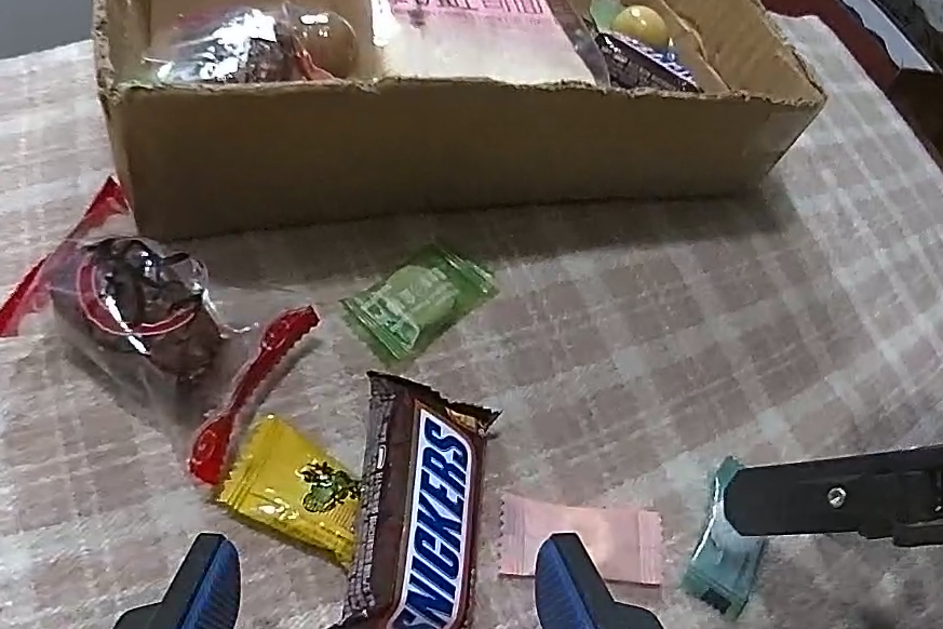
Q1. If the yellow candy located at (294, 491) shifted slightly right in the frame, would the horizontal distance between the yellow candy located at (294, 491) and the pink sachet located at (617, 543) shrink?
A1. yes

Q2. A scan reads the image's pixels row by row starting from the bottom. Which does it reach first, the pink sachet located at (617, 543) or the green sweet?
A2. the pink sachet

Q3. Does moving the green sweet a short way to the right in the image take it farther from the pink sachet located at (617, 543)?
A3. no

